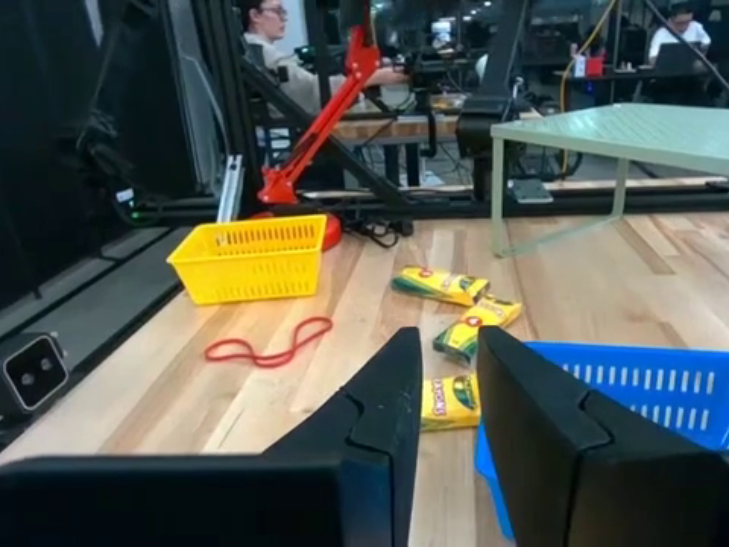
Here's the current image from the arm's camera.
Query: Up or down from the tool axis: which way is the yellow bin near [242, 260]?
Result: To aim directly at the yellow bin near [242, 260], the end effector must shift, in its own frame, down.
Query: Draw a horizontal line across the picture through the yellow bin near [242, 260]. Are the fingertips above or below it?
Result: The fingertips appear below the yellow bin near [242, 260] in the picture.
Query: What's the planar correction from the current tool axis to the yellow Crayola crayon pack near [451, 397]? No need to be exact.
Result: Aligning the claw with the yellow Crayola crayon pack near [451, 397] in the tool frame takes 2 cm right and 14 cm down.
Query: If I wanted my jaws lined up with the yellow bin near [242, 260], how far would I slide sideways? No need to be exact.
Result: The off-center distance of the yellow bin near [242, 260] from the gripper centerline is 18 cm left.
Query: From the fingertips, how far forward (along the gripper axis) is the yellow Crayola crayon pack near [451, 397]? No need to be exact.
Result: Ignoring sideways offset, the yellow Crayola crayon pack near [451, 397] is ahead of the fingertips along the tool axis by 18 cm.
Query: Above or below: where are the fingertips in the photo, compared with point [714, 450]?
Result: The fingertips appear above point [714, 450] in the photo.
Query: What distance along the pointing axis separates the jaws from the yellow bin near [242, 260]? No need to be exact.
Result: The forward offset of the yellow bin near [242, 260] from the gripper's fingertips along the approach axis is 37 cm.
